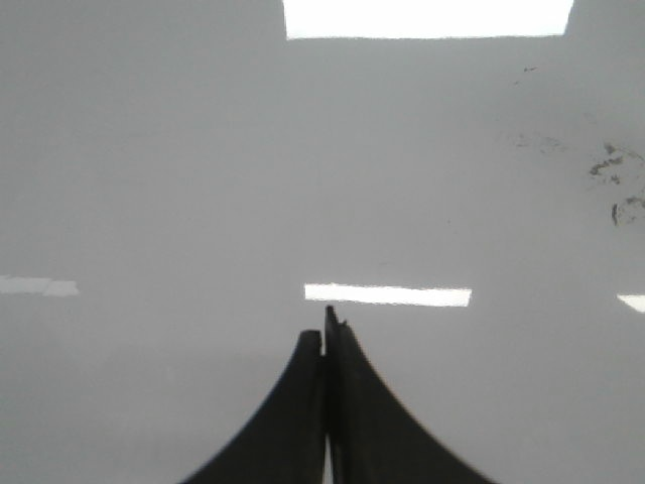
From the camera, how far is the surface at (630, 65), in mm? 358 millimetres.
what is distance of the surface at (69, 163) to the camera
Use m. About 0.366 metres from the camera.
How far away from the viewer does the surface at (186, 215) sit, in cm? It's roughly 35.4 centimetres from the lens.
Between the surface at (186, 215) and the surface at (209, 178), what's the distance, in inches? The distance is about 1.2 inches.
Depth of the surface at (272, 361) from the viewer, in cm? The depth is 33.3 centimetres.
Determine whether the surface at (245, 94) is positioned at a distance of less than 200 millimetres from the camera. No
